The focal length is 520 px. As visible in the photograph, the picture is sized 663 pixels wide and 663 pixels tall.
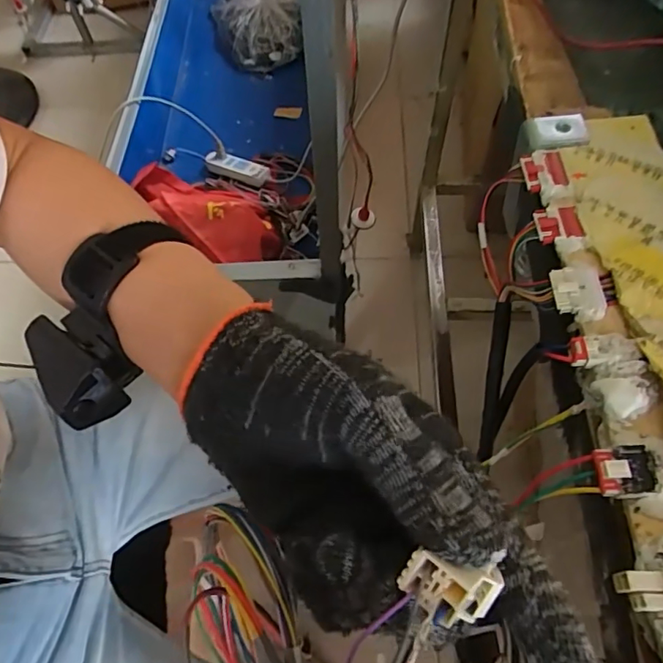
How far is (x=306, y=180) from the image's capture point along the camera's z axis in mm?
1279

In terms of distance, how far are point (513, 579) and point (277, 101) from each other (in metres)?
1.50

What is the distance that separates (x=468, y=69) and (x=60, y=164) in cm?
150.3

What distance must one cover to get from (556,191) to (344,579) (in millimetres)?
273

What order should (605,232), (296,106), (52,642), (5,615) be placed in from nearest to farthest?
(605,232) < (5,615) < (52,642) < (296,106)

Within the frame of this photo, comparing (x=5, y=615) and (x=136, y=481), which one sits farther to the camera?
(x=136, y=481)

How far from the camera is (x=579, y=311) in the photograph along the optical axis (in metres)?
0.28

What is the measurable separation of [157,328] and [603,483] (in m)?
0.21

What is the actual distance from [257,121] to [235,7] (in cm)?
49.5

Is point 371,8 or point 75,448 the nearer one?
point 75,448

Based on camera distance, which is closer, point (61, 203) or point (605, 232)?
point (61, 203)

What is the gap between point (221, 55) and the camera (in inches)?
60.78

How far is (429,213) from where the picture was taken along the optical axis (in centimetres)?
103.4

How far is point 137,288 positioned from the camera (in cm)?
22.7

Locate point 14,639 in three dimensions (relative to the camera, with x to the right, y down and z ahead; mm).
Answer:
(-212, 206, 345)

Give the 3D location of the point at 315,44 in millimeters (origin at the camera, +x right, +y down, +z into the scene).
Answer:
(-16, -290, 522)

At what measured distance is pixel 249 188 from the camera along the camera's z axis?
125.8 centimetres

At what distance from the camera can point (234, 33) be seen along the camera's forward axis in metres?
1.54

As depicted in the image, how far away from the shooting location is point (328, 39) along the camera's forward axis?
510mm

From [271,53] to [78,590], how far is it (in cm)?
150.5

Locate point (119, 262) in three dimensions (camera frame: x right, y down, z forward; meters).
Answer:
(-0.097, -0.032, 0.236)

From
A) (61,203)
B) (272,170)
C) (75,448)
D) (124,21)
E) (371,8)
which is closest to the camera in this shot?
(61,203)

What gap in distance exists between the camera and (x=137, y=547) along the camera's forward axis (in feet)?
1.95
